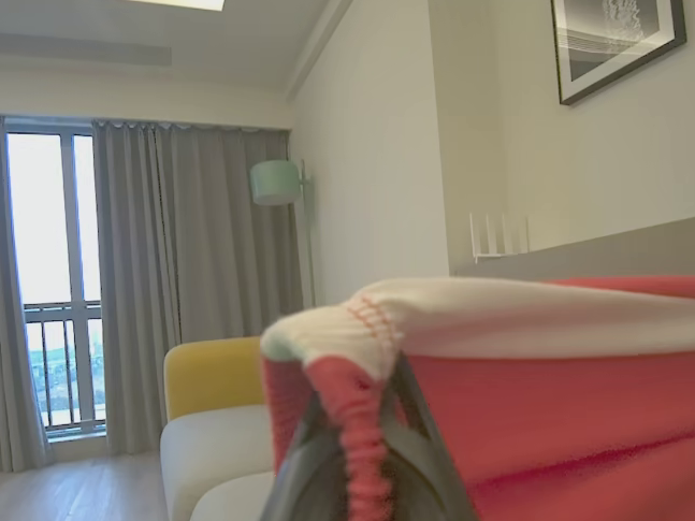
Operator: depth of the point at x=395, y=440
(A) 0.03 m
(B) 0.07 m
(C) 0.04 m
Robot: (B) 0.07 m
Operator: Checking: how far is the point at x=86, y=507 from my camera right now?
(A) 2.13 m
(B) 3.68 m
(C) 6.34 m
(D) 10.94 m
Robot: (A) 2.13 m
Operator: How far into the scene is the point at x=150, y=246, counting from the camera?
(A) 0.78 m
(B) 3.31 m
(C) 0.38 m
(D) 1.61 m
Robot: (B) 3.31 m
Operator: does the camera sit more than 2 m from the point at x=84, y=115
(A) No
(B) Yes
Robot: (B) Yes
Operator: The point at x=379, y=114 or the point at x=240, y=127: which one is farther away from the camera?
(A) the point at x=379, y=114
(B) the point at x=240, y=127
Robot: (B) the point at x=240, y=127
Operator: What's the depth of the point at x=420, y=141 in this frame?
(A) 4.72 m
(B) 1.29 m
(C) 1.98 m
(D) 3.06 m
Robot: (C) 1.98 m
